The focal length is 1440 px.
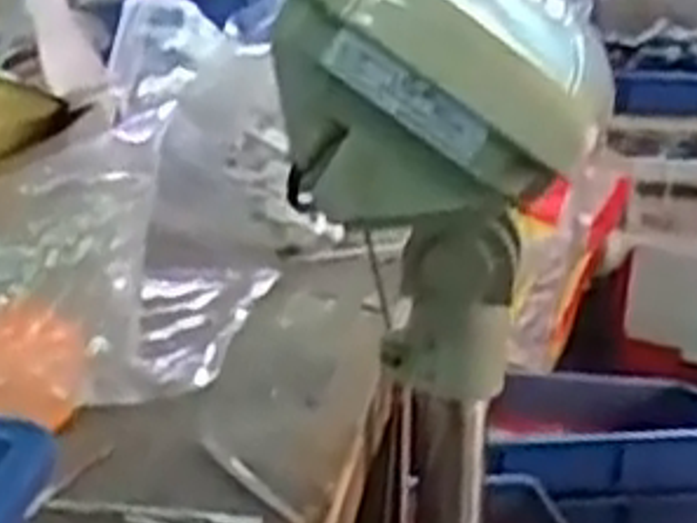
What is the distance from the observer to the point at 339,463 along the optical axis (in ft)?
2.475

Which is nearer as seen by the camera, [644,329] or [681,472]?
[681,472]

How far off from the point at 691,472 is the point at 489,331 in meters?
1.176

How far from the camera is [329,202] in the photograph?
2.445 ft

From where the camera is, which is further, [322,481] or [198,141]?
[198,141]

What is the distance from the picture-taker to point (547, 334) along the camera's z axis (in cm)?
266.2

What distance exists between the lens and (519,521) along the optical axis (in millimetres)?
1771

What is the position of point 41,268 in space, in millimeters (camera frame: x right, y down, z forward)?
(-142, 3, 658)

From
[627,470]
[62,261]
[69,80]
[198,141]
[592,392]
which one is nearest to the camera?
[62,261]

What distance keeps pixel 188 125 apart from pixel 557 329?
1537 mm

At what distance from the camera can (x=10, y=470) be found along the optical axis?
1.868 ft

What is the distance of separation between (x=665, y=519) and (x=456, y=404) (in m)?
1.157

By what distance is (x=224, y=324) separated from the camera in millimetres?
733

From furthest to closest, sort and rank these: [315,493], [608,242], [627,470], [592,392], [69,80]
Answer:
[608,242] > [592,392] > [627,470] > [69,80] > [315,493]

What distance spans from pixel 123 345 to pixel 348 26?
0.597 ft

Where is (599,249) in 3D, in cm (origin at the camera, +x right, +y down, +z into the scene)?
(45.7, -2.2, 271.2)

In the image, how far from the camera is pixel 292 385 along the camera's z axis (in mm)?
883

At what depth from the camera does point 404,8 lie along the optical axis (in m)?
0.683

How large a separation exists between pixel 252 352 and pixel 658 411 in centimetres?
135.5

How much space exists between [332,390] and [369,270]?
160mm

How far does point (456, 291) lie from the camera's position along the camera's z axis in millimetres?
805

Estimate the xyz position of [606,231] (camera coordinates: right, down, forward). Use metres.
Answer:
(0.475, -0.057, 2.743)
